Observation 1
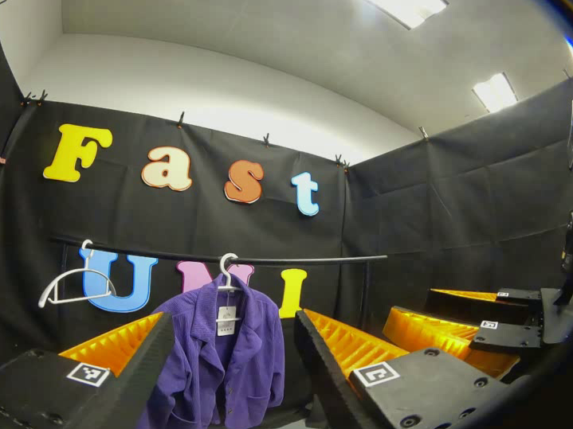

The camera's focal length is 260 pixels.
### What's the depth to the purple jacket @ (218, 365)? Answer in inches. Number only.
19.5

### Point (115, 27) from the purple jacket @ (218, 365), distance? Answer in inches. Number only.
115.2

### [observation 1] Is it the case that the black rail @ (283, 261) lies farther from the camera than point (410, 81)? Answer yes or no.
No.

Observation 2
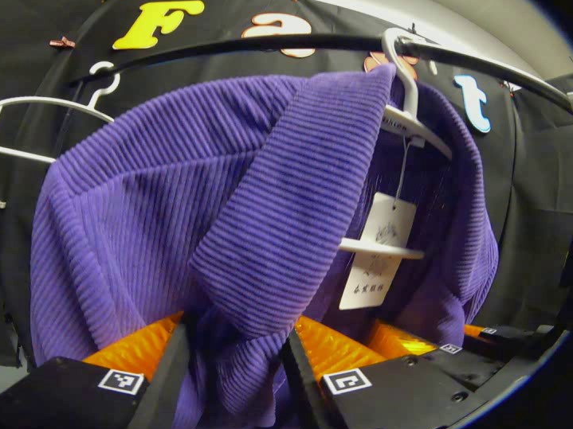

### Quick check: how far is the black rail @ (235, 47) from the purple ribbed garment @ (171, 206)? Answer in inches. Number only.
7.6

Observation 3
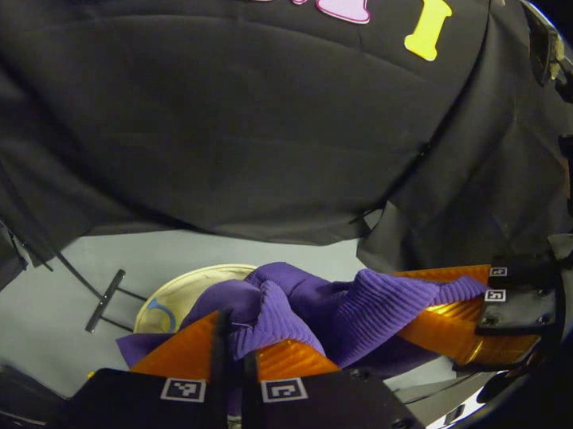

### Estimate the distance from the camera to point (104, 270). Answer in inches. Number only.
30.3

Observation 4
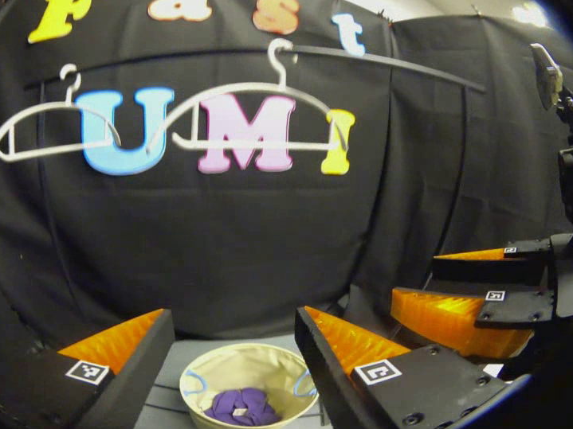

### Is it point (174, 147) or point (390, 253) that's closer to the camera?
point (174, 147)

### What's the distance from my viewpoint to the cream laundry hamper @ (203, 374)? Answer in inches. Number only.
25.0

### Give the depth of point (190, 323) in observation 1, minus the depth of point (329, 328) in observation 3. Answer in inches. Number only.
13.8

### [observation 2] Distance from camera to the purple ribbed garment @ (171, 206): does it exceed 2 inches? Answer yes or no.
Yes.

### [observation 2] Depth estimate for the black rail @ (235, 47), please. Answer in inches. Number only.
7.4

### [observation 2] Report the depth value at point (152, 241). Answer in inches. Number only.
4.2

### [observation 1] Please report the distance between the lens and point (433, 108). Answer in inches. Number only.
97.5

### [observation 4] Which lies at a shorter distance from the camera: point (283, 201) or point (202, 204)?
point (202, 204)

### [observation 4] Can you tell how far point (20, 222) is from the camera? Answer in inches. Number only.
20.9

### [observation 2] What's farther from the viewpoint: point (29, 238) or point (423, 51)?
point (29, 238)

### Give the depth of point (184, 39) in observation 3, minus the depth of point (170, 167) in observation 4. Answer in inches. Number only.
-14.3

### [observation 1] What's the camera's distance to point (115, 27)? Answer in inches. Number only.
53.3

